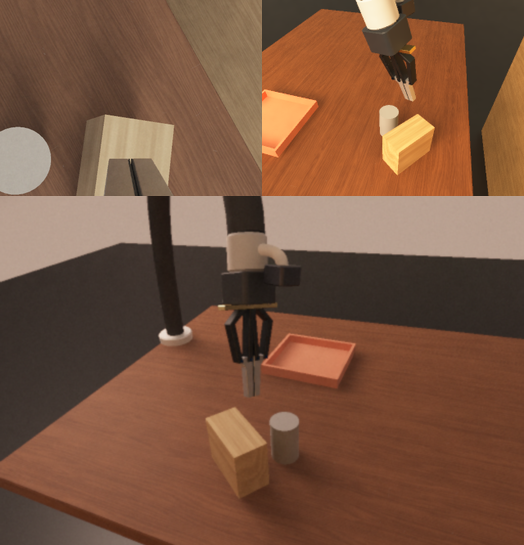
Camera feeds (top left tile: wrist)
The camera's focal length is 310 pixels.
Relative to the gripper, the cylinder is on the left.
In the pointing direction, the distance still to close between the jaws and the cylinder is 6.1 centimetres.
